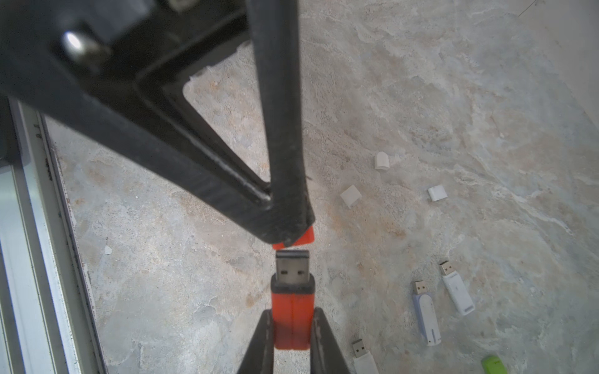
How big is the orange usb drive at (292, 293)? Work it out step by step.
Actual span ≈ 4.0 cm
Opposite edges: (292, 250), (292, 349)
Span in the image = 349 − 250 = 99 px
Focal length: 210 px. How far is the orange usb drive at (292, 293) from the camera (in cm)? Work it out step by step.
Depth = focal length × actual span / span in the image = 210 × 4.0 / 99 = 8.5 cm
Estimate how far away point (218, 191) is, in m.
0.063
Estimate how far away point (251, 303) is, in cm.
21.4
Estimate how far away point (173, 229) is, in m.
0.222
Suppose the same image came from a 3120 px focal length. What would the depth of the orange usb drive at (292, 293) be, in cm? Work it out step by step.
Depth = focal length × actual span / span in the image = 3120 × 4.0 / 99 = 126.1 cm
